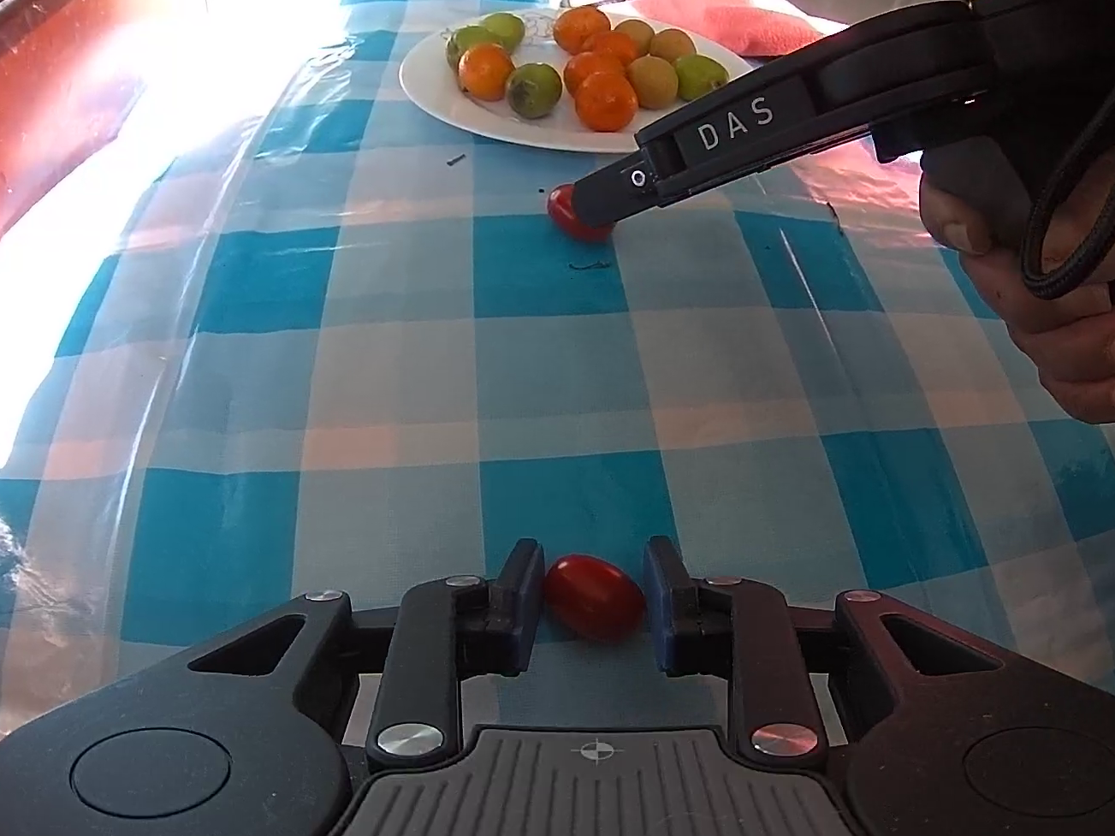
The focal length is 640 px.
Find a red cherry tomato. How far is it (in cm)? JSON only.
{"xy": [590, 594], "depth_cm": 14.4}
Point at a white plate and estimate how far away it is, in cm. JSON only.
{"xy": [424, 76], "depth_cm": 30.6}
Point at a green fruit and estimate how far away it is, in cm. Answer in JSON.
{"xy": [534, 88], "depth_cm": 27.9}
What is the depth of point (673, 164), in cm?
14.9
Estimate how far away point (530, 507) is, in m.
0.184
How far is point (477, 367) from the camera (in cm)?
21.1
